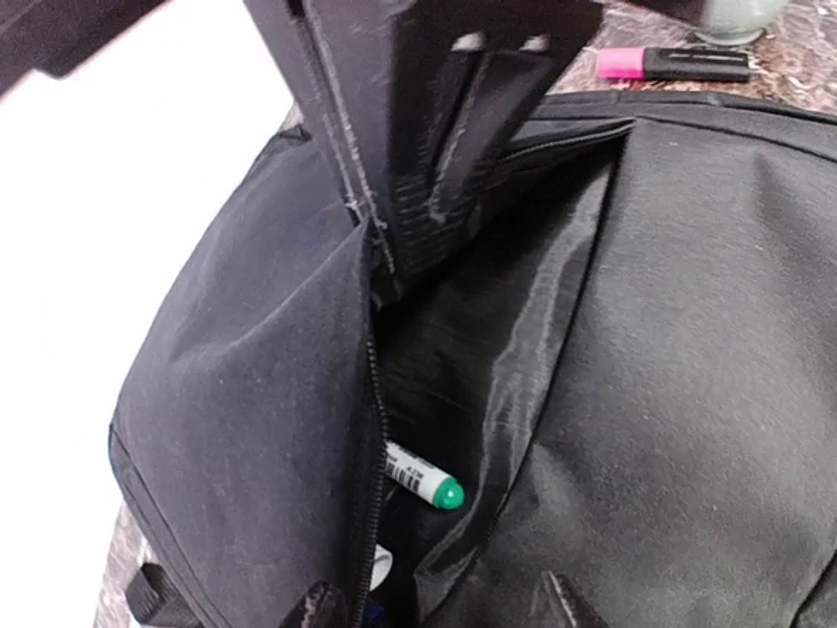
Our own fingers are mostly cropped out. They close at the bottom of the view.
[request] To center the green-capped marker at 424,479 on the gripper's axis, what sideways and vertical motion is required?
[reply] left by 0.2 inches / down by 0.8 inches
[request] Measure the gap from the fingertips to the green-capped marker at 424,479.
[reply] about 2.7 inches
